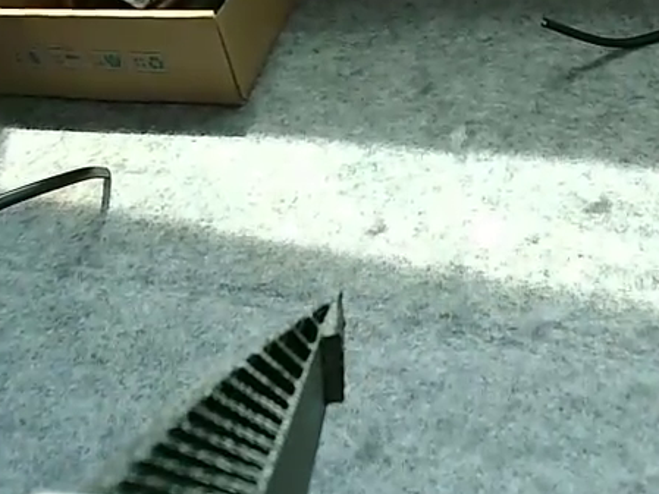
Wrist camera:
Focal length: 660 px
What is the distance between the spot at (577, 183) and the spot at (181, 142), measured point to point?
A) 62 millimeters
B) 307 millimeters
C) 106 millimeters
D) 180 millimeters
D
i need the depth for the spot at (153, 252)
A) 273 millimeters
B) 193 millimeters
A
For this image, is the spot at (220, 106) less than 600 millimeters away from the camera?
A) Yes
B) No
A
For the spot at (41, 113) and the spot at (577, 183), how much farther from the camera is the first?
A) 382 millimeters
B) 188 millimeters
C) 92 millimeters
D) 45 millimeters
C
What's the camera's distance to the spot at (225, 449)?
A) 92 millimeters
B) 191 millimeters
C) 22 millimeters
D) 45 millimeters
A
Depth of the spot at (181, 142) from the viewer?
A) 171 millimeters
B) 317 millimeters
B
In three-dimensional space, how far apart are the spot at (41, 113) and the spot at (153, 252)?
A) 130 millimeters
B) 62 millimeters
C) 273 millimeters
A
